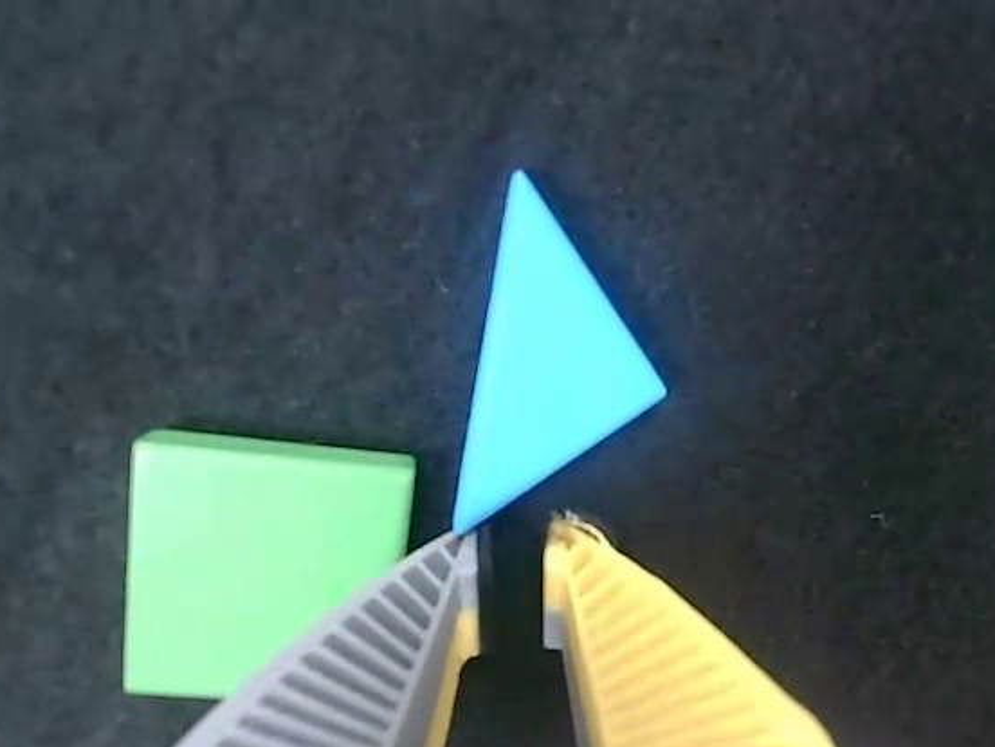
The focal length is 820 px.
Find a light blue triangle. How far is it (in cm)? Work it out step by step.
Location: (556, 359)
Endpoints: (479, 349), (662, 380)
Size in the image = √((662 − 479)² + (380 − 349)²) = 186 px
Physical size ≈ 2.4 cm
Depth = focal length × physical size / size in the image = 820 × 2.4 / 186 = 10.6 cm
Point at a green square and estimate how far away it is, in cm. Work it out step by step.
Location: (265, 563)
Endpoints: (126, 560), (375, 577)
Size in the image = √((375 − 126)² + (577 − 560)²) = 250 px
Physical size ≈ 3.2 cm
Depth = focal length × physical size / size in the image = 820 × 3.2 / 250 = 10.5 cm
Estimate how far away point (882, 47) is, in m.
0.108
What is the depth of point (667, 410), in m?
0.117
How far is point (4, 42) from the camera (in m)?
0.098
